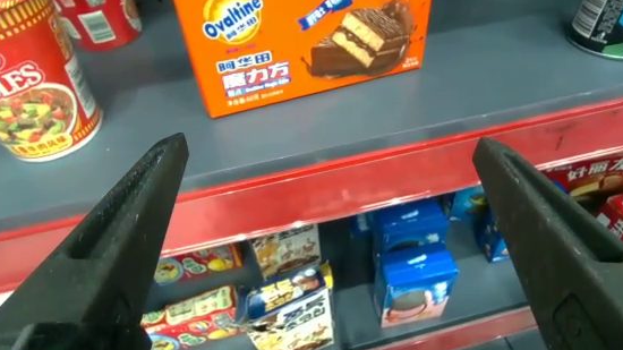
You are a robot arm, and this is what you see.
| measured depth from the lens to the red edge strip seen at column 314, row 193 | 0.25 m |
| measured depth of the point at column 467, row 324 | 0.57 m |
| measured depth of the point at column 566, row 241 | 0.08 m |
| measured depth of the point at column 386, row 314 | 0.54 m |
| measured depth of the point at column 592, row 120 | 0.27 m |
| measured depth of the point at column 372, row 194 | 0.26 m |
